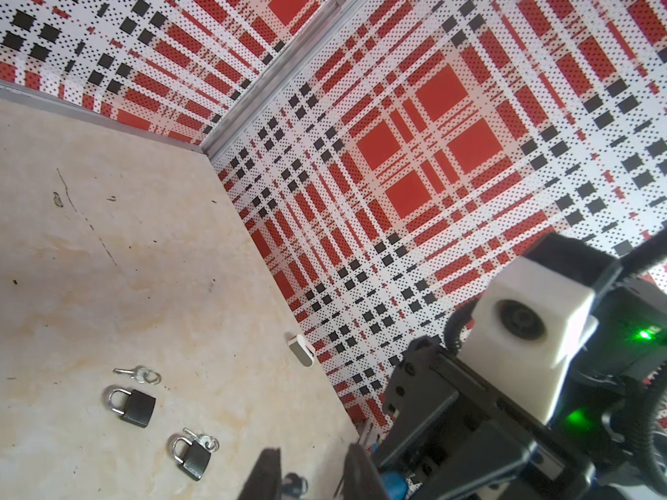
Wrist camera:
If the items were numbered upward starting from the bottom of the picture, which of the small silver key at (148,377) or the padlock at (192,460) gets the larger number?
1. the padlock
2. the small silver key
2.
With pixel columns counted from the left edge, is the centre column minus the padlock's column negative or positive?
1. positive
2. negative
1.
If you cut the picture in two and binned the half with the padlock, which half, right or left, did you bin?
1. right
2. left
2.
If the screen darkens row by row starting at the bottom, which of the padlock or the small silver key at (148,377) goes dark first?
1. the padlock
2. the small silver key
1.
